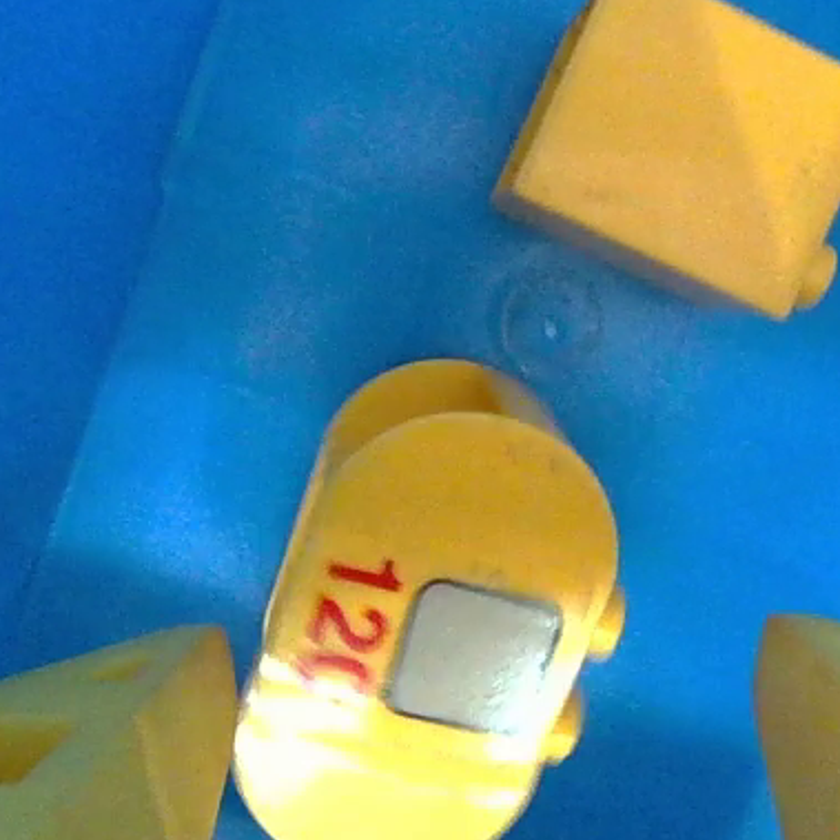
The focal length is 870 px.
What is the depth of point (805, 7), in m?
0.137
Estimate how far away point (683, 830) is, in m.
0.149
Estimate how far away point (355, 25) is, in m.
0.130
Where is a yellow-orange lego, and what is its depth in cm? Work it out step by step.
Position in the image: (446, 595)
Opposite edges: (280, 576), (577, 675)
Size in the image = √((577 - 280)² + (675 - 576)²) = 313 px
Real size ≈ 3.8 cm
Depth = focal length × real size / size in the image = 870 × 3.8 / 313 = 10.6 cm
